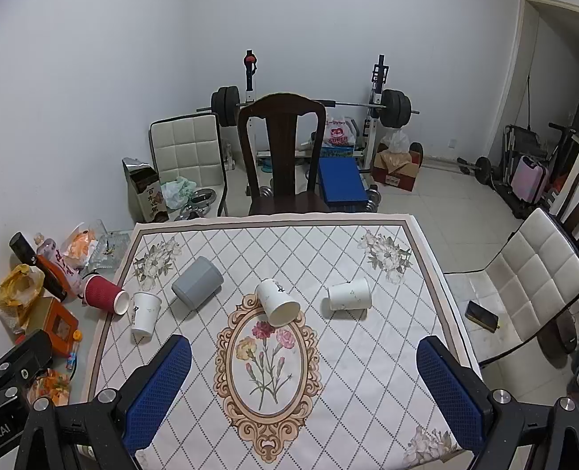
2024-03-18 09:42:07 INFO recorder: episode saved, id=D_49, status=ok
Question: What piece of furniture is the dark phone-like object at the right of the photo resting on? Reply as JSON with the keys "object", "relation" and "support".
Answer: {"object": "dark phone-like object", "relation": "on", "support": "white chair"}

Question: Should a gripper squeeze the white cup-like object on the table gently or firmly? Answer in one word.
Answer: Gently

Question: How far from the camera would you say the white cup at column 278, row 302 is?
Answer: About 533 mm.

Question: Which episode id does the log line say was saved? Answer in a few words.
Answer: Episode id D_49

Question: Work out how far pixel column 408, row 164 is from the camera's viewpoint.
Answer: About 2033 mm.

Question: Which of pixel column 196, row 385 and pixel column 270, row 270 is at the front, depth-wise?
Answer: Pixel column 196, row 385.

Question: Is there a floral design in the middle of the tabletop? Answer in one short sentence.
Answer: Yes, there is a floral design in the middle of the tabletop.

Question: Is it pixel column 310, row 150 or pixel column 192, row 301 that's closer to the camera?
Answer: Pixel column 192, row 301.

